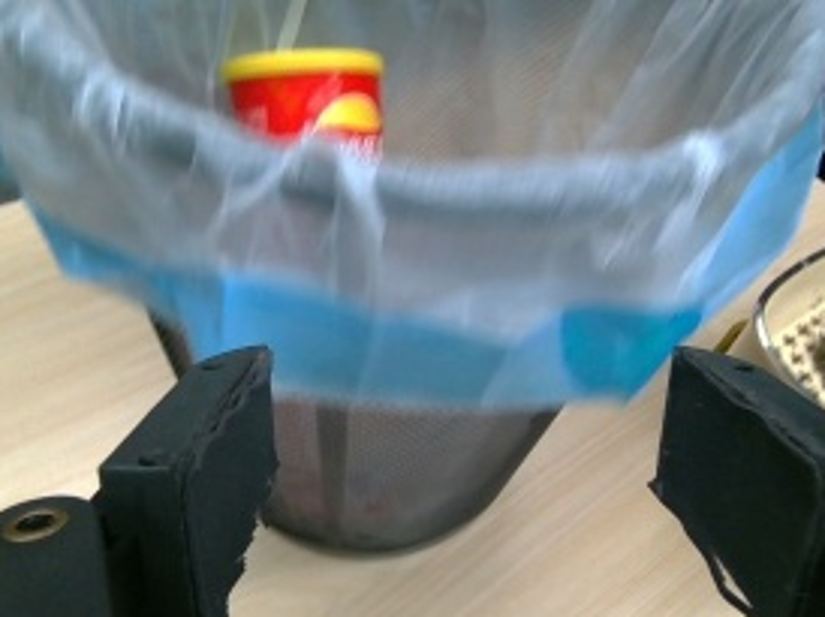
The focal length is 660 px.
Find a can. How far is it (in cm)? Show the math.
Pixel: (305, 100)
Opposite edges: (233, 102), (380, 102)
Apparent size = 380 - 233 = 147 px
Real size ~ 6.0 cm
Distance = focal length * real size / apparent size = 660 * 6.0 / 147 = 26.9 cm
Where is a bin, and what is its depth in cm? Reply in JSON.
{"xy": [380, 452], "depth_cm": 24.8}
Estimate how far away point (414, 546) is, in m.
0.358
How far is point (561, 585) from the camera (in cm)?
35.5
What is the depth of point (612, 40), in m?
0.259
